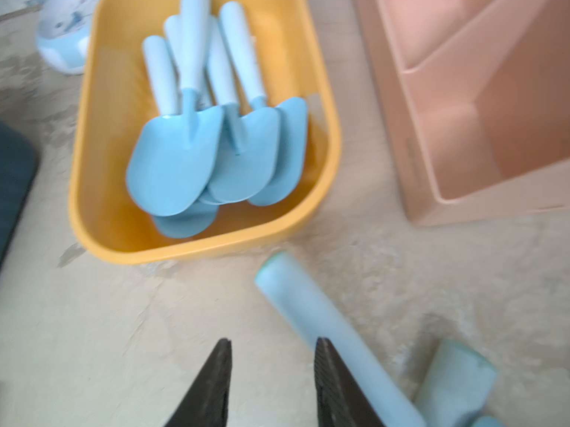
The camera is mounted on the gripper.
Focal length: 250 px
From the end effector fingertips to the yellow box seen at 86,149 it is 17.1 cm.
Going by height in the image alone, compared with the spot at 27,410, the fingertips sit higher.
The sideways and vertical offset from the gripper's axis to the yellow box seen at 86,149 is 12.6 cm left and 5.0 cm up.
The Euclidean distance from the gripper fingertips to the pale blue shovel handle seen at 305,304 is 3.7 cm.
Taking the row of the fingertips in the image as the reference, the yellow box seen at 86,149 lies above it.
